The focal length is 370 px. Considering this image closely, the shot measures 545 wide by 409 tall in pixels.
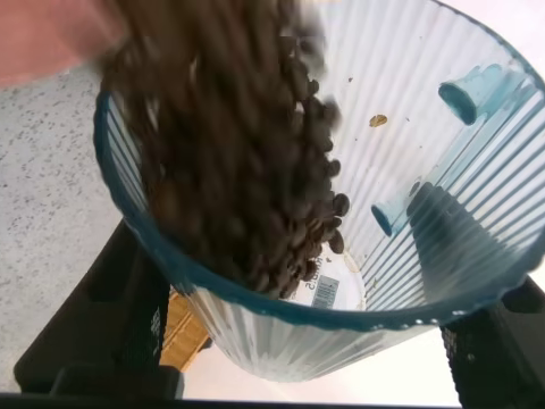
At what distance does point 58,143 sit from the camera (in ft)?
0.758

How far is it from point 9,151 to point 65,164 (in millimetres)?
50

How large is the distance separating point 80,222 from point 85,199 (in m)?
0.027

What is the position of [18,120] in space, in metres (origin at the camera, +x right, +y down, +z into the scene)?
(-0.135, -0.044, 0.193)

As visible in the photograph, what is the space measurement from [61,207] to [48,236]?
2.9cm

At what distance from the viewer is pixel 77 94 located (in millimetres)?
220

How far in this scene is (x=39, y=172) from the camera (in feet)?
0.757

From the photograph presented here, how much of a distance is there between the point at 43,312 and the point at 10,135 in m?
0.231

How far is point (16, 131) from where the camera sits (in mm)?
195

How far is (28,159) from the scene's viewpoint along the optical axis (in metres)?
0.216

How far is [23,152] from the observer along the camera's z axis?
8.21 inches

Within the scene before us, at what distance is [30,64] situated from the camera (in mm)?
95

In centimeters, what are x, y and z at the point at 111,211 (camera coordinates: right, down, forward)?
(-15.8, 0.7, 35.9)

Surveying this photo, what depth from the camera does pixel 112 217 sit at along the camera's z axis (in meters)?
0.369

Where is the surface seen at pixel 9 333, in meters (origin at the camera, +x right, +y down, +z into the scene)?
(-0.234, 0.115, 0.320)

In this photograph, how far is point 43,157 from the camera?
0.225 m
